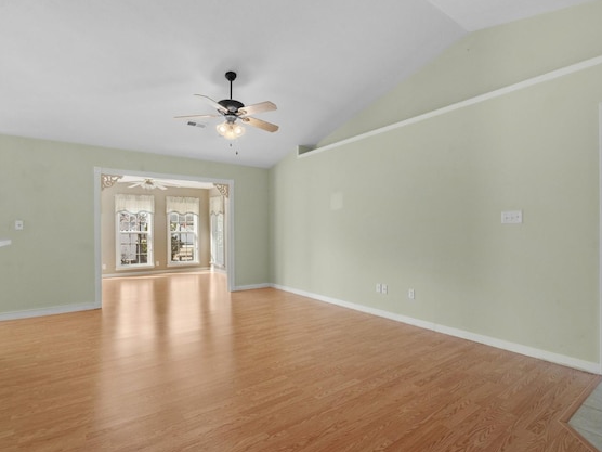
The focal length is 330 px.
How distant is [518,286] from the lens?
3.29m

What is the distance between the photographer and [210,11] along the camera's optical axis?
2.96m

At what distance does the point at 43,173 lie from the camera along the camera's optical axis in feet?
15.8

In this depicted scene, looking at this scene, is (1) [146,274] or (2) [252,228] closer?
(2) [252,228]

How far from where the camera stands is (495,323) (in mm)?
3458

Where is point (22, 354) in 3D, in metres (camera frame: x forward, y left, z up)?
(3.18, 2.77, -1.28)

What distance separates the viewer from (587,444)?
1.88 meters

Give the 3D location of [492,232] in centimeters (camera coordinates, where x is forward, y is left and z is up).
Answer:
(349, -200, -7)

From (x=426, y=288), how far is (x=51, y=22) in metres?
4.71

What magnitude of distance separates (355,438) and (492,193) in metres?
2.80

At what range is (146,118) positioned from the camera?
464 centimetres

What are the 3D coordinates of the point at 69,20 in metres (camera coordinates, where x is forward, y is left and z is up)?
(2.84, 2.03, 1.80)

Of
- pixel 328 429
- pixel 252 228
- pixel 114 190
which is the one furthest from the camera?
pixel 114 190

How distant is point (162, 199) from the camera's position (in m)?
9.44

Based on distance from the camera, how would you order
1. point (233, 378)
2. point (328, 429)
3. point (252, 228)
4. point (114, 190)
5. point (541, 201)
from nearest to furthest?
point (328, 429) < point (233, 378) < point (541, 201) < point (252, 228) < point (114, 190)

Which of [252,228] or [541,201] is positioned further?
[252,228]

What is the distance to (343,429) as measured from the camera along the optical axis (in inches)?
78.5

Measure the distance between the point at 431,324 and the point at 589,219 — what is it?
6.33 ft

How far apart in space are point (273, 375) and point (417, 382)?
1.16 metres

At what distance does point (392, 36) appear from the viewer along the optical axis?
368 centimetres

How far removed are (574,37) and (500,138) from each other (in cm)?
101

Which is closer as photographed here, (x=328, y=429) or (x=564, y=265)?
(x=328, y=429)

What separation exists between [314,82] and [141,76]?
2092mm
